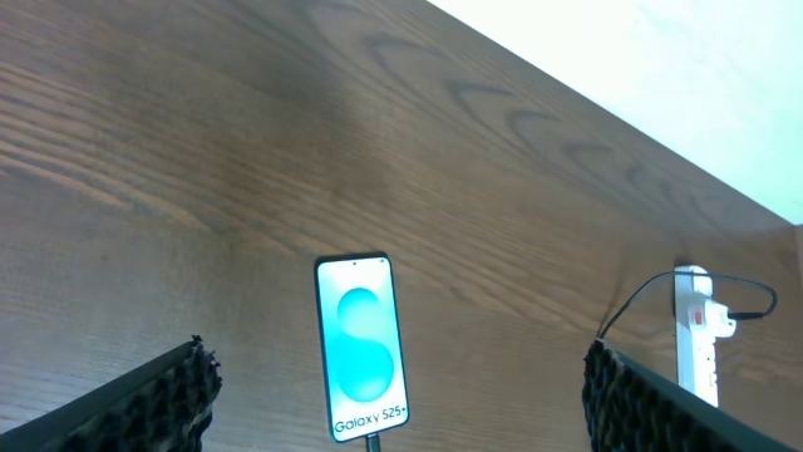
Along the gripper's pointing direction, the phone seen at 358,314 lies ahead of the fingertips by 23.0 centimetres.
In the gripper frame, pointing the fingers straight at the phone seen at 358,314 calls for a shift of 4.3 centimetres to the left and 16.5 centimetres down.
